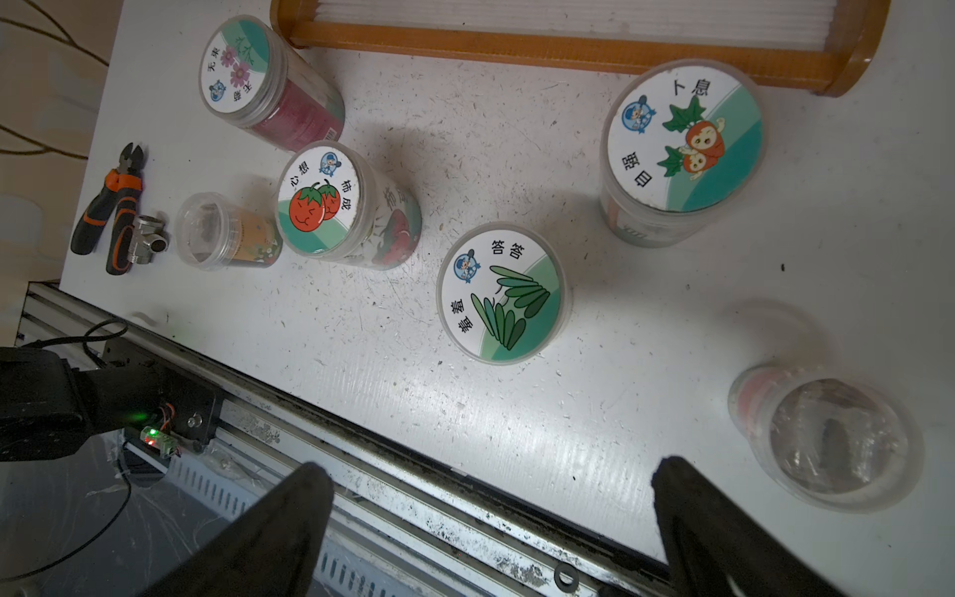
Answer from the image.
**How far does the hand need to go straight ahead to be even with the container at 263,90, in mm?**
250

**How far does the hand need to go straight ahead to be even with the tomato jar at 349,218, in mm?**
172

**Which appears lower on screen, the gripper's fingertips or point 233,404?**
the gripper's fingertips

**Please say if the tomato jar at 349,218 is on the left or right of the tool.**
left

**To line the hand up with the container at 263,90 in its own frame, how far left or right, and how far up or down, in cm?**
left: 18.5, up: 10.4

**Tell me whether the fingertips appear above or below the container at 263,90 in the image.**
below

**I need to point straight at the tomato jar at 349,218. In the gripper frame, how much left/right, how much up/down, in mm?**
left: 99, up: 25

